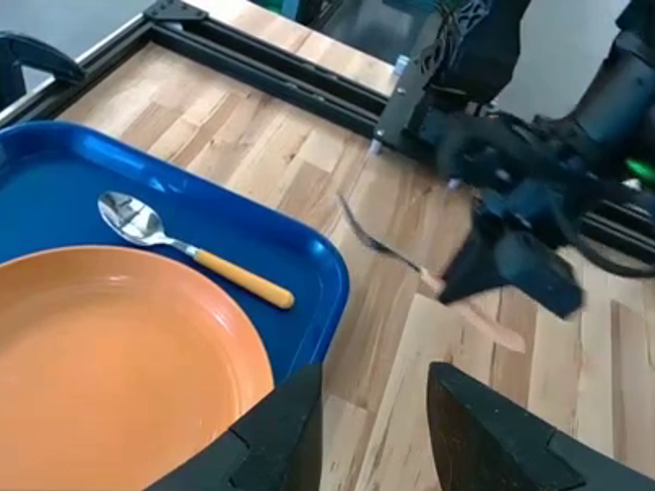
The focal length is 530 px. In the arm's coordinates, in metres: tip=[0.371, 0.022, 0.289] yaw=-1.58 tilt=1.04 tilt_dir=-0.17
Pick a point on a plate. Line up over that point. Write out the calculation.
Plate: at (75, 371)
Where the gripper would land: below the picture
Gap right in the picture ≈ -0.134 m
Gap up in the picture ≈ 0.147 m
Picture right, in the arm's axes = (cos(yaw), sin(yaw)) = (cos(-1.58), sin(-1.58)) = (-0.009, -1.000)
Picture up, in the arm's axes = (-sin(yaw), cos(yaw)) = (1.000, -0.009)
Move = gap right · picture right + gap up · picture up = -0.134 · (-0.009, -1.000) + 0.147 · (1.000, -0.009) = (0.148, 0.133) m
Goal = tip + move = (0.371, 0.022) + (0.148, 0.133) = (0.519, 0.155) m
Length of the move = √(0.148² + 0.133²) = 0.199 m
Lined up before moving (within 0.02 m)? 0.199 ≥ 0.02, so no
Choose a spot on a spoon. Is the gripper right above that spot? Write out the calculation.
Spoon: at (129, 217)
Where the gripper would land: below the picture
Gap right in the picture ≈ -0.133 m
Gap up in the picture ≈ 0.308 m
Picture right, in the arm's axes = (cos(yaw), sin(yaw)) = (cos(-1.58), sin(-1.58)) = (-0.009, -1.000)
Picture up, in the arm's axes = (-sin(yaw), cos(yaw)) = (1.000, -0.009)
Move = gap right · picture right + gap up · picture up = -0.133 · (-0.009, -1.000) + 0.308 · (1.000, -0.009) = (0.309, 0.130) m
Goal = tip + move = (0.371, 0.022) + (0.309, 0.130) = (0.680, 0.152) m
Length of the move = √(0.309² + 0.130²) = 0.335 m
Lined up (within 0.02 m)? 0.335 ≥ 0.02, so no
